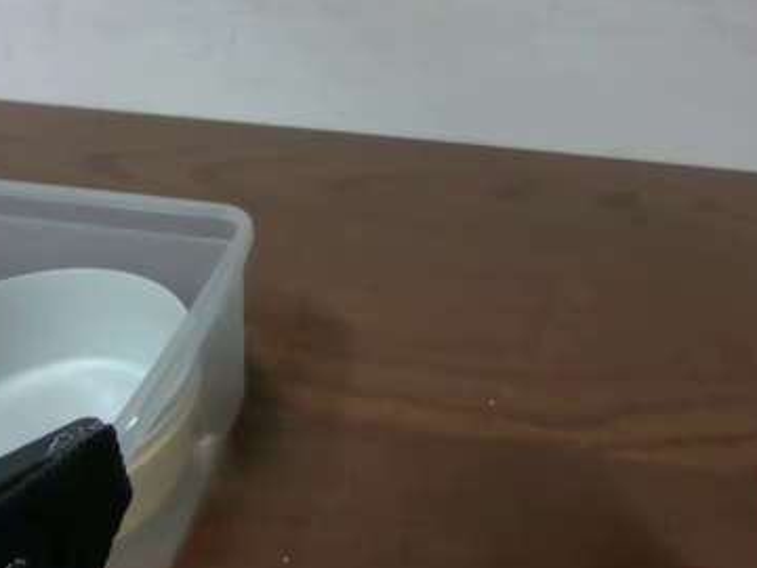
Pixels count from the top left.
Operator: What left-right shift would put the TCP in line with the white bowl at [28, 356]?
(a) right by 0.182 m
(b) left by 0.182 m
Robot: (b) left by 0.182 m
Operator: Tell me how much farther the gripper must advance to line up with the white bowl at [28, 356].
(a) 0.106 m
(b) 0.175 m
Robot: (b) 0.175 m
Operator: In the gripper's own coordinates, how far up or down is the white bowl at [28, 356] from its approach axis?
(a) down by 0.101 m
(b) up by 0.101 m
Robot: (a) down by 0.101 m
